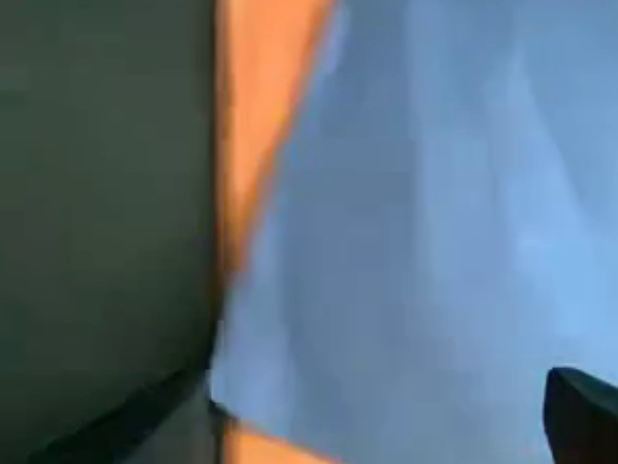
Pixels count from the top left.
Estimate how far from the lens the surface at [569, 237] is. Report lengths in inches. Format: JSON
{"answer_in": 6.6}
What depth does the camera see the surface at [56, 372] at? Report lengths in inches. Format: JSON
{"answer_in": 3.9}
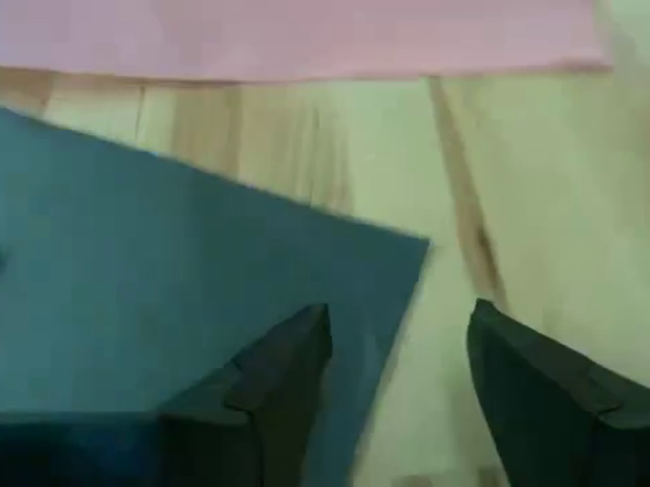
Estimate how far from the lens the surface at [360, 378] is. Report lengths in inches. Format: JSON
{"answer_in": 5.0}
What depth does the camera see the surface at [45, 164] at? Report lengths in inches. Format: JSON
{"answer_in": 7.2}
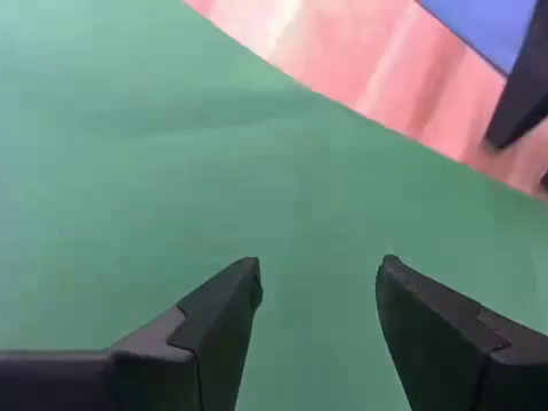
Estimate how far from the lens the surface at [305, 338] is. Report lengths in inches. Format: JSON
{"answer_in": 6.1}
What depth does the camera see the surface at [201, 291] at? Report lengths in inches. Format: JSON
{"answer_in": 3.1}
